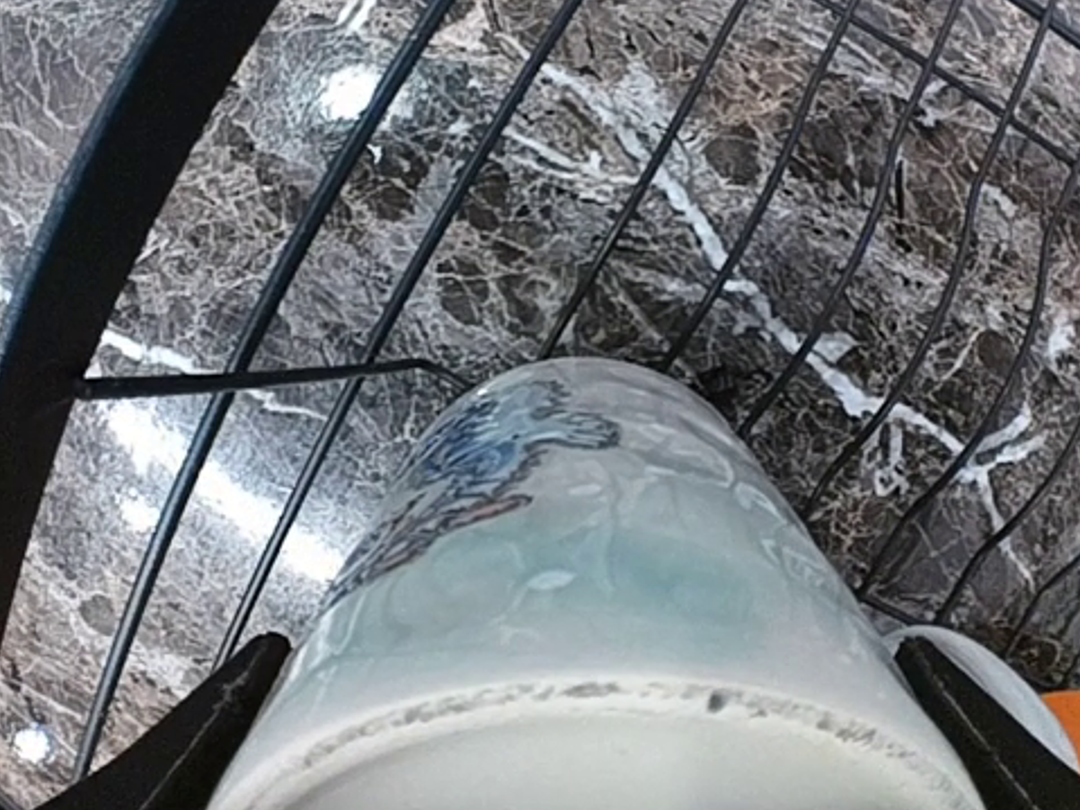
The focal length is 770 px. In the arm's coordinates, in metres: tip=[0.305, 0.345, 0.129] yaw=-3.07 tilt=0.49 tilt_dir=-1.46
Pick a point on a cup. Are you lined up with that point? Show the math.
Cup: pixel (587, 628)
Going straight down, the gripper lands at: (602, 504)
Error right in the image ≈ 0.001 m
Error up in the image ≈ 0.024 m (measured parallel to the ground, though from here the point appears below the landing spot)
Image right, in the arm's axes = (cos(yaw), sin(yaw)) = (cos(-3.07), sin(-3.07)) = (-0.997, -0.072)
Image up, in the arm's axes = (-sin(yaw), cos(yaw)) = (0.072, -0.997)
Move = error right * image right + error up * image up = 0.001 * (-0.997, -0.072) + 0.024 * (0.072, -0.997) = (0.001, -0.024) m
New position = tip + move = (0.305, 0.345) + (0.001, -0.024) = (0.306, 0.321) m
Distance to move = sqrt(0.001^2 + (-0.024)^2) = 0.024 m
Lined up (within 0.02 m)? 0.024 >= 0.02, so no
